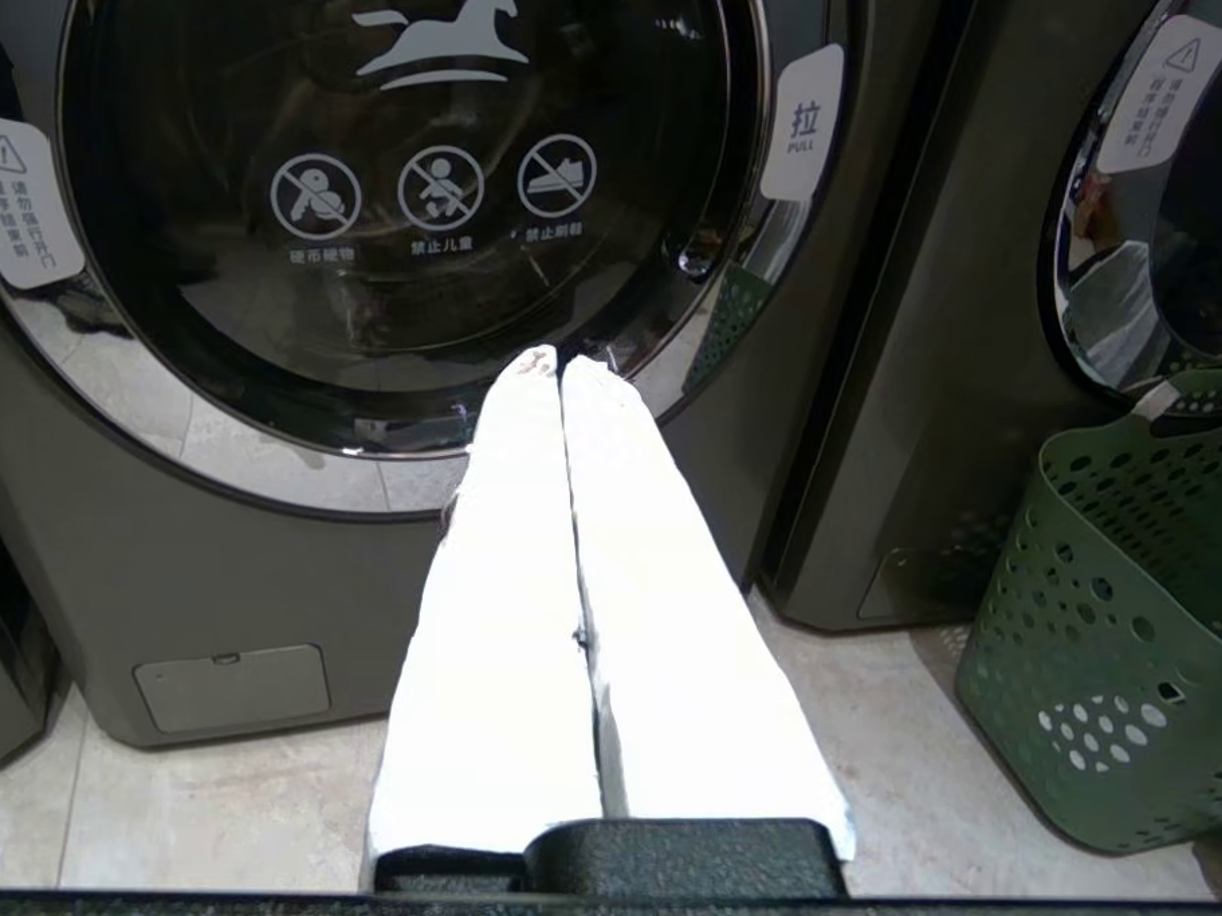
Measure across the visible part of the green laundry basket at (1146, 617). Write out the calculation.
Actual size: about 38.9 cm
Edges: (1146, 397), (1146, 848)
Size in the image = 848 - 397 = 451 px
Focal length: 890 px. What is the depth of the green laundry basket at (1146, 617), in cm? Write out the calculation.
Distance = focal length * actual size / size in the image = 890 * 38.9 / 451 = 76.8 cm
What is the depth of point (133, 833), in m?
0.787
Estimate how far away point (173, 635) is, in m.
0.729
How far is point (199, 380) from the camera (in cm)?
56.7
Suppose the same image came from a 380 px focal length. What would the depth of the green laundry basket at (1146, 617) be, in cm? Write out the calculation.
Distance = focal length * actual size / size in the image = 380 * 38.9 / 451 = 32.8 cm
